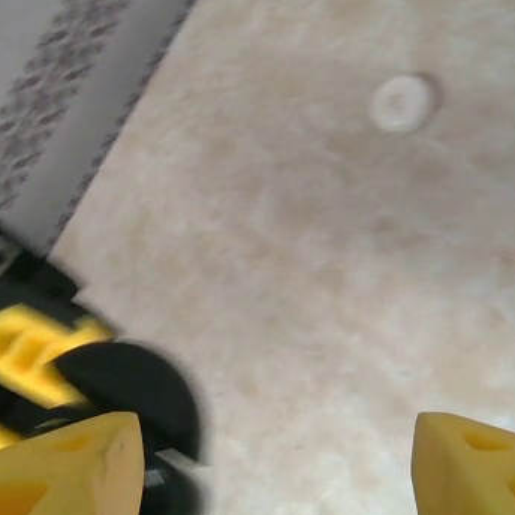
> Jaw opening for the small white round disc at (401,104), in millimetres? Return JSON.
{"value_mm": 56}
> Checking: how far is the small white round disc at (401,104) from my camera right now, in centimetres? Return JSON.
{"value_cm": 45.6}
